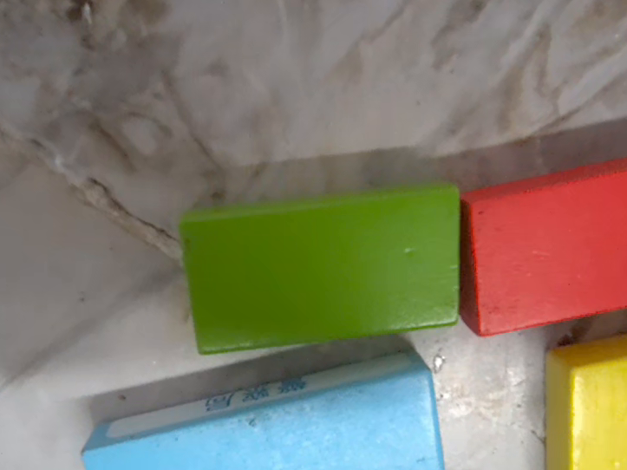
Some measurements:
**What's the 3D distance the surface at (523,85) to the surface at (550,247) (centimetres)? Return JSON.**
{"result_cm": 3.5}

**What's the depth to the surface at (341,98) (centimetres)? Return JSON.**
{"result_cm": 13.8}

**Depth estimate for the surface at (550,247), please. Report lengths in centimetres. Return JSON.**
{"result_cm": 13.3}

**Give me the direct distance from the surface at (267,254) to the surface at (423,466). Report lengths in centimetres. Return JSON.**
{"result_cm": 6.4}

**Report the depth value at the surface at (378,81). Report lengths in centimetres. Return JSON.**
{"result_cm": 13.9}

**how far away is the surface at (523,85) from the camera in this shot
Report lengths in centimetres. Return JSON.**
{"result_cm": 14.2}

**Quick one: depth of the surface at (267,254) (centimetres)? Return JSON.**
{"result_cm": 12.7}

